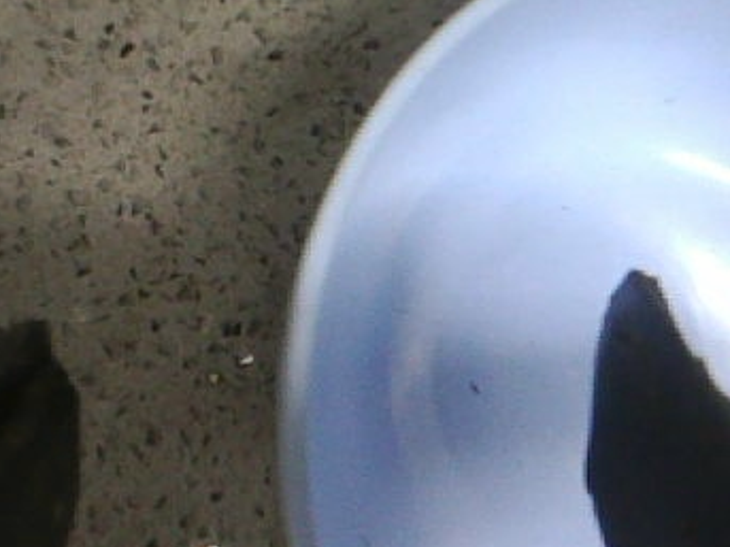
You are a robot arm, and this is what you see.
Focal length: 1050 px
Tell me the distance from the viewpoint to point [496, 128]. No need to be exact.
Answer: ~160 mm.
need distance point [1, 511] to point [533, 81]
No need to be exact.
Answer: ~98 mm.
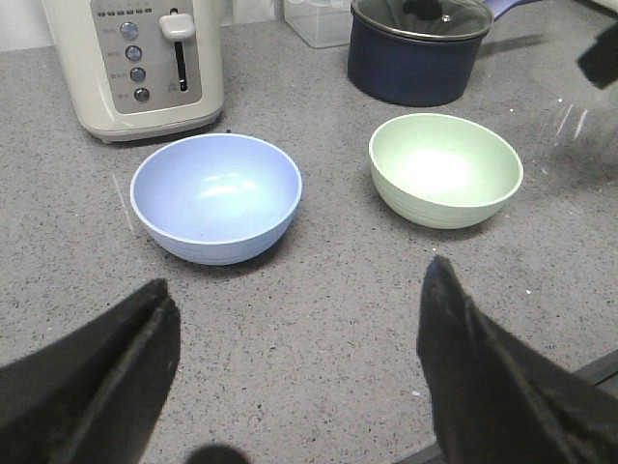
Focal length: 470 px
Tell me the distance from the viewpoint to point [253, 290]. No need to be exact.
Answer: ~374 mm.
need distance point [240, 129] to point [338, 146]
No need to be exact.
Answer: ~111 mm.
